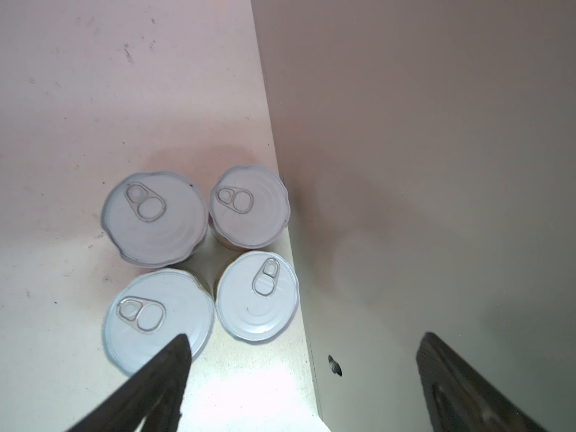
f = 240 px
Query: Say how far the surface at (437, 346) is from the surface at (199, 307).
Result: 17.3 centimeters
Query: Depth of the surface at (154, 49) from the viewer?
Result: 28.4 centimeters
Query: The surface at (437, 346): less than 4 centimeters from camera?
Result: nope
